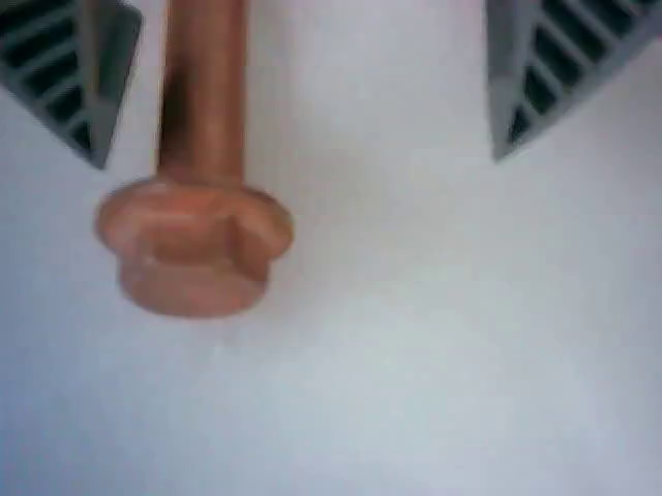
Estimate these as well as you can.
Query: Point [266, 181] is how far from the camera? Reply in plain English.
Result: The camera sees point [266, 181] at a depth of 0.138 m.
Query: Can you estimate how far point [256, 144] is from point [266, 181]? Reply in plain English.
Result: The actual distance between point [266, 181] and point [256, 144] is close to 0.011 m.
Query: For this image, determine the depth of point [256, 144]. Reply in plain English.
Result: Point [256, 144] has a depth from the camera of 0.133 m.
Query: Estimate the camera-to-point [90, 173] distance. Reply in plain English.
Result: The range from the camera to point [90, 173] is 0.142 m.
